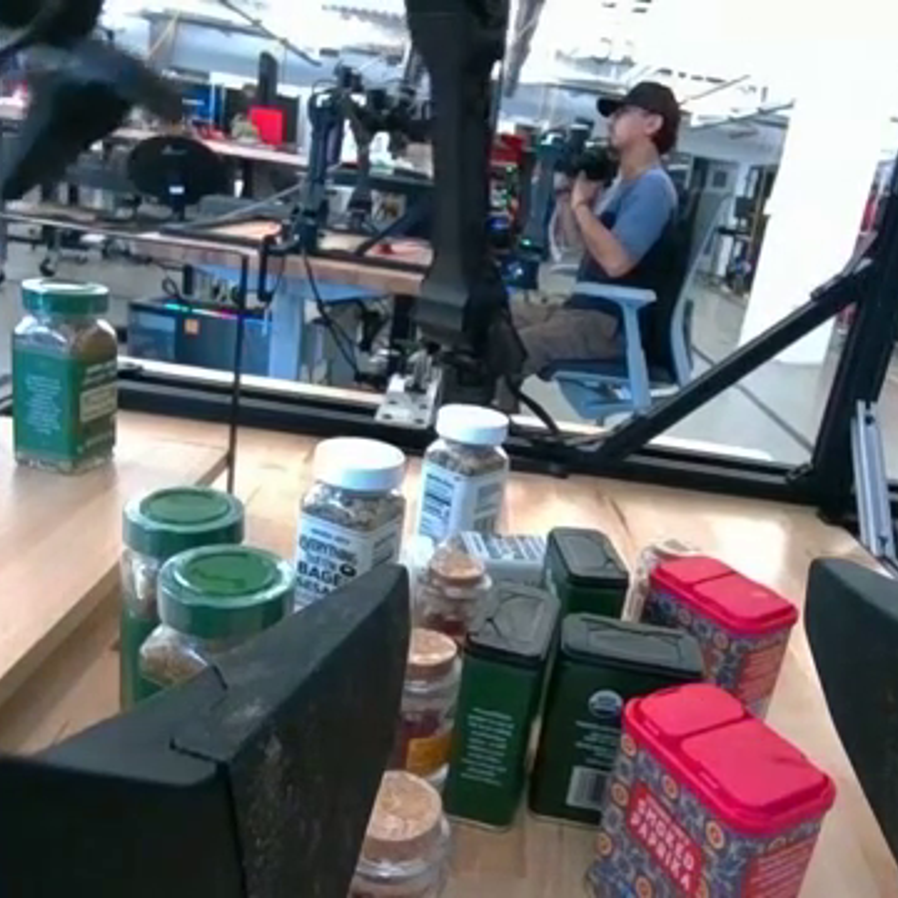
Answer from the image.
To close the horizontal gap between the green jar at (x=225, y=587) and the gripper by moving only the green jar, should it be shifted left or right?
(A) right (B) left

A

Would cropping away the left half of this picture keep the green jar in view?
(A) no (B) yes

A

